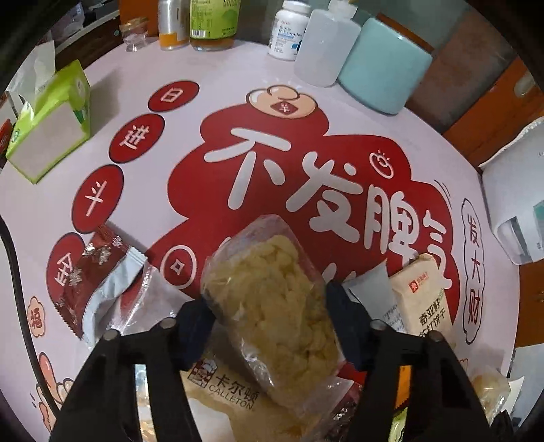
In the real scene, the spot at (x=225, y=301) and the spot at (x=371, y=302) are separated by 10 cm, point to point.
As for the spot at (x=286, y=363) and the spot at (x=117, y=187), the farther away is the spot at (x=117, y=187).
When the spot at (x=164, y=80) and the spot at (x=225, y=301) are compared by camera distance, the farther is the spot at (x=164, y=80).
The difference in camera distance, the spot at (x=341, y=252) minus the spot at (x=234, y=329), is 6 cm.
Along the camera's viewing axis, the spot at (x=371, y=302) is 12 cm out.
